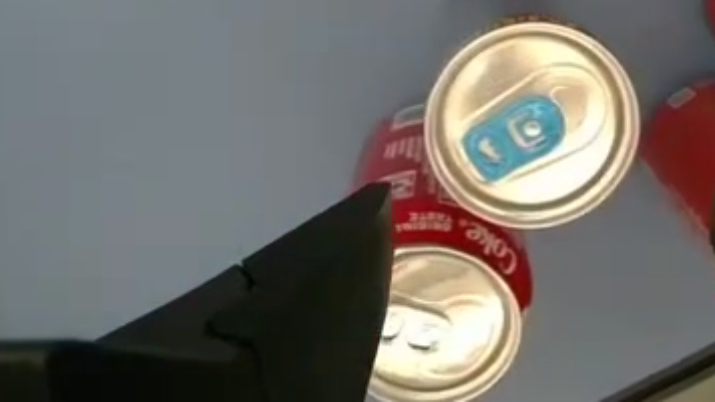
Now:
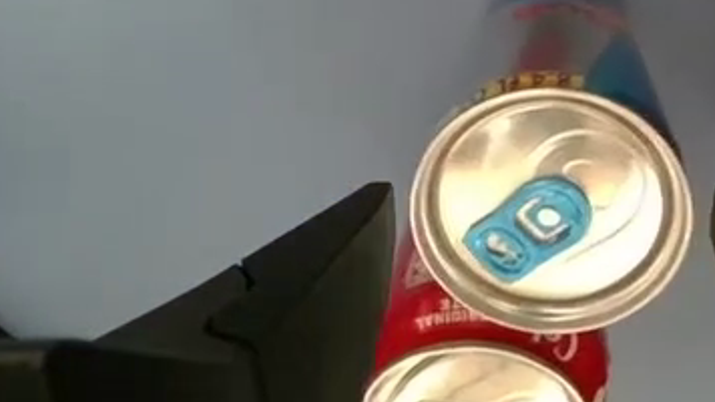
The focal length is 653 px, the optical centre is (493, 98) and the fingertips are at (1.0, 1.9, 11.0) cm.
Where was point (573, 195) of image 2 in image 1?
[553, 113]
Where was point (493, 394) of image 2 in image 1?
[445, 295]
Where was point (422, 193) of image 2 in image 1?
[438, 97]
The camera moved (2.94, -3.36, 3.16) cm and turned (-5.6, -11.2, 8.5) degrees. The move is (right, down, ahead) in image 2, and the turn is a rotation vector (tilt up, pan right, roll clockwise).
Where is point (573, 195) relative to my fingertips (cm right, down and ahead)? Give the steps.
In image 1: (553, 113)
Lens distortion: small
With the camera's turn undone = (553, 113) rotated by (5.6, 11.2, -8.5) degrees = (683, 29)
Parallax in y = 29 - 195 = -166 px
Pixels from centre = 29 - 98 = -69 px
Depth = (focal length * move down - pixels from centre * move ahead) / parallax = (653 * (-3.36) - (-69) * 3.16) / (-166) = (-2194.08 - (-218.04)) / (-166) = -1976.04 / (-166) = 11.9 cm
Right of the camera = (x - centre x) * depth / focal length = (573 - 493) * 11.9 / 653 = 1.5 cm
Down from the camera = (y - centre y) * depth / focal length = (195 - 98) * 11.9 / 653 = 1.8 cm
Offset = (right, down, depth) - fingertips = (1.5, 1.8, 11.9) - (1.0, 1.9, 11.0) = (0.5, -0.1, 0.9) cm
Would closing now pinch that exact spot? maybe
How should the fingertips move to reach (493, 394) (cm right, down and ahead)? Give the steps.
In image 1: (445, 295)
Lens distortion: small
With the camera's turn undone = (445, 295) rotated by (5.6, 11.2, -8.5) degrees = (597, 224)
Parallax in y = 224 - 394 = -170 px
Pixels from centre = 224 - 98 = 126 px
Depth = (focal length * move down - pixels from centre * move ahead) / parallax = (653 * (-3.36) - 126 * 3.16) / (-170) = (-2194.08 - 398.16) / (-170) = -2592.24 / (-170) = 15.2 cm
Right of the camera = (x - centre x) * depth / focal length = (493 - 493) * 15.2 / 653 = 0.0 cm
Down from the camera = (y - centre y) * depth / focal length = (394 - 98) * 15.2 / 653 = 6.9 cm
Offset = (right, down, depth) - fingertips = (0.0, 6.9, 15.2) - (1.0, 1.9, 11.0) = (-1.0, 5.0, 4.2) cm
Would closing now pinch that exact spot? no
